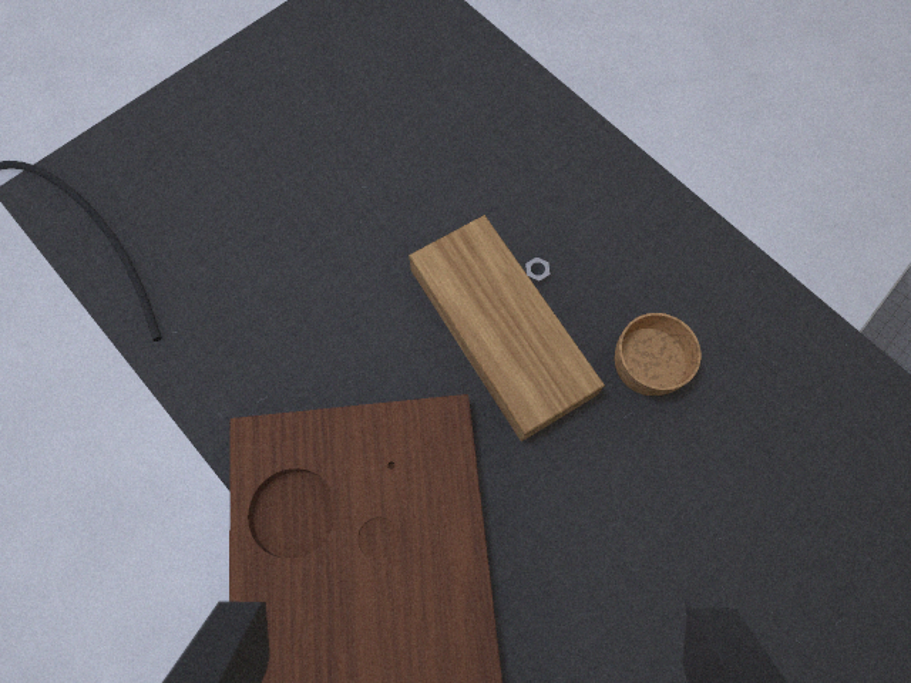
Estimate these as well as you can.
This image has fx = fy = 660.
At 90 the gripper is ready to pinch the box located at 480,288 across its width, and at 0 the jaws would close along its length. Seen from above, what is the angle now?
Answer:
58 deg.
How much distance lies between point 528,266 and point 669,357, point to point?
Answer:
0.114 metres.
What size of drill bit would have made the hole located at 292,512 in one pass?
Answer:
0.053 metres.
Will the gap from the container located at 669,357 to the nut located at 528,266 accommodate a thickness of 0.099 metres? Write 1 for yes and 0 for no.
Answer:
0
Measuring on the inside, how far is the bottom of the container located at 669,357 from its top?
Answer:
0.021 metres.
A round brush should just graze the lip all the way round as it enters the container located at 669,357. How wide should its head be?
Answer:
0.049 metres.
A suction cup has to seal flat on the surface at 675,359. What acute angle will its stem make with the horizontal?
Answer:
89 deg.
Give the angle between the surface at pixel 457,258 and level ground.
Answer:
0 deg.
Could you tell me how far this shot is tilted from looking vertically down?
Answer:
20 deg.
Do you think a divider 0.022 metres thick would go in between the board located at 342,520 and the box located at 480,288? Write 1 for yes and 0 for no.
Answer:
0
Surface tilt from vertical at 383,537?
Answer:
90 deg.
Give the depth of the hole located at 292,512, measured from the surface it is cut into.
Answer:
0.012 metres.
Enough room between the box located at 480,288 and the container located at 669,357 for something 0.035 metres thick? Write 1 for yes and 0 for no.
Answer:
0
